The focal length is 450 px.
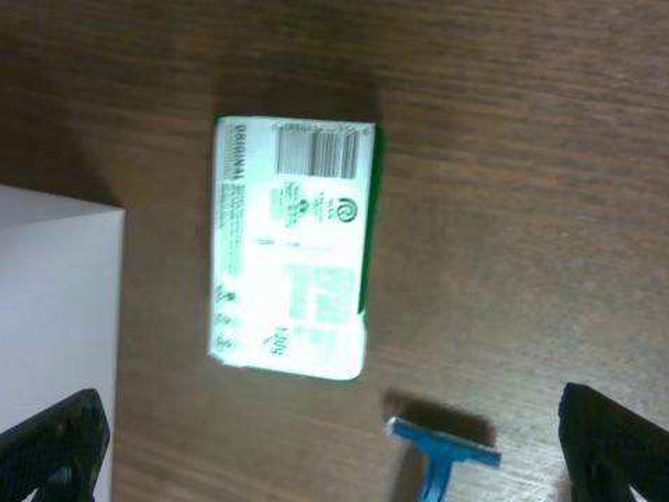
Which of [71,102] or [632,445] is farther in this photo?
[71,102]

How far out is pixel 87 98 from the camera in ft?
0.602

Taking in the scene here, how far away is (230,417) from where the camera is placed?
0.647 feet

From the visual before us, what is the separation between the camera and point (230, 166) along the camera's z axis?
0.148 meters

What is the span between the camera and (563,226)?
0.522 feet

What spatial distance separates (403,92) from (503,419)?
128 mm

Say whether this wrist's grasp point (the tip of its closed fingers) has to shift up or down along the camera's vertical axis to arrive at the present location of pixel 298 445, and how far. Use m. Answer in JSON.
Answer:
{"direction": "down", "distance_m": 0.049}

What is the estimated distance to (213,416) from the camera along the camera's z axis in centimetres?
19.9

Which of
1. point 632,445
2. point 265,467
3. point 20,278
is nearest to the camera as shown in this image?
point 632,445

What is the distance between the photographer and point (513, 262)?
0.539 feet

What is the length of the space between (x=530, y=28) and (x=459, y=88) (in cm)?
2.9

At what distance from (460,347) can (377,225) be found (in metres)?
0.056

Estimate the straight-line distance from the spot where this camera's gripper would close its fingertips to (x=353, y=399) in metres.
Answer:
0.094

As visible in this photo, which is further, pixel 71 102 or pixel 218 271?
pixel 71 102

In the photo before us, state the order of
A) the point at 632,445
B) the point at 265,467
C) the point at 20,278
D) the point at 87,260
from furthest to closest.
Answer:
1. the point at 265,467
2. the point at 87,260
3. the point at 20,278
4. the point at 632,445

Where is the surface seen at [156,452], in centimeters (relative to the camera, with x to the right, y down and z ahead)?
(-8.3, 9.4, 20.8)

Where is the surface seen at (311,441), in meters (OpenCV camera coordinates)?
(-0.010, 0.081, 0.192)

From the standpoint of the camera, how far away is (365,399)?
0.184m

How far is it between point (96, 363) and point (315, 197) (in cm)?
12.3

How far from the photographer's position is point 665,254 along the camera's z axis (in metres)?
0.155

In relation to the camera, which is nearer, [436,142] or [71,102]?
[436,142]

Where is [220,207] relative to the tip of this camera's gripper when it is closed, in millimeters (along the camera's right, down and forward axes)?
(-35, -49, 57)

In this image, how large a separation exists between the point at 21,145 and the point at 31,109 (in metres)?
0.017

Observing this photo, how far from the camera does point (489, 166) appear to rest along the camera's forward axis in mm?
160

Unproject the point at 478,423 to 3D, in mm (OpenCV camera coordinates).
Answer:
(56, 67, 177)

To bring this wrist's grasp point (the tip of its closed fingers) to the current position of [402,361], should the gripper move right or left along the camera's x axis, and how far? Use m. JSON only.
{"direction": "right", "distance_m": 0.030}

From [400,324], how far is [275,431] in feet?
0.241
